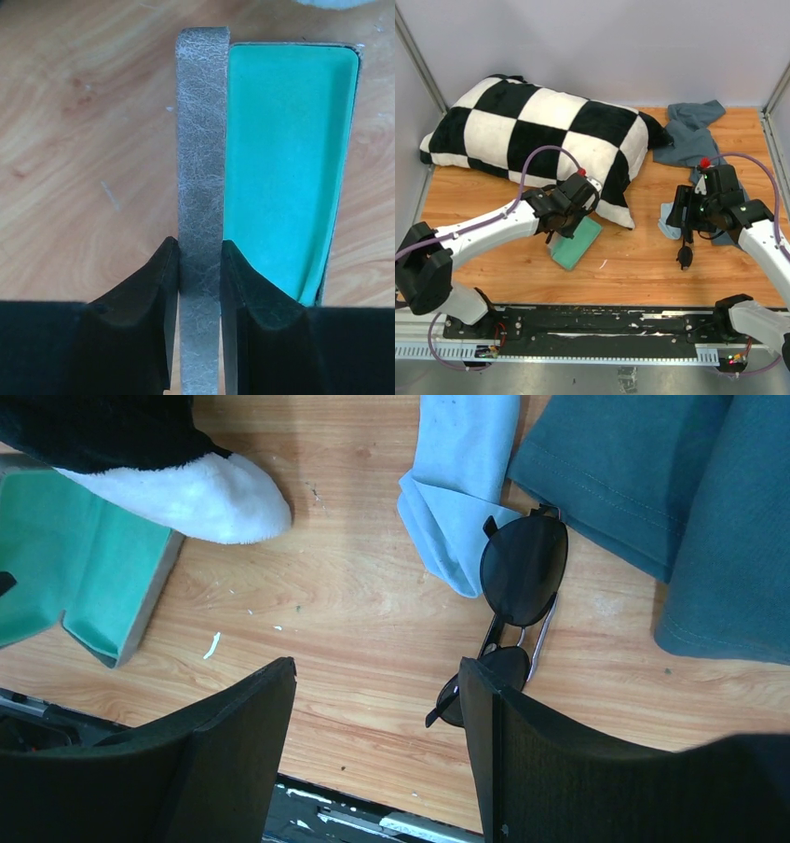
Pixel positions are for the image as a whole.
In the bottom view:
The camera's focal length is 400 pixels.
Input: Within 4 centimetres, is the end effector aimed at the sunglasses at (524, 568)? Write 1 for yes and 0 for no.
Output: 0
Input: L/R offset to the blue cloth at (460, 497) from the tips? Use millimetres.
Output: 43 millimetres to the right
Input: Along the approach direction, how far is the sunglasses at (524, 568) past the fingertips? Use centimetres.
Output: 7.2 centimetres
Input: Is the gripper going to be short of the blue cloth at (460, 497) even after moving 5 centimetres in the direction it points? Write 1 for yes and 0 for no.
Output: 1
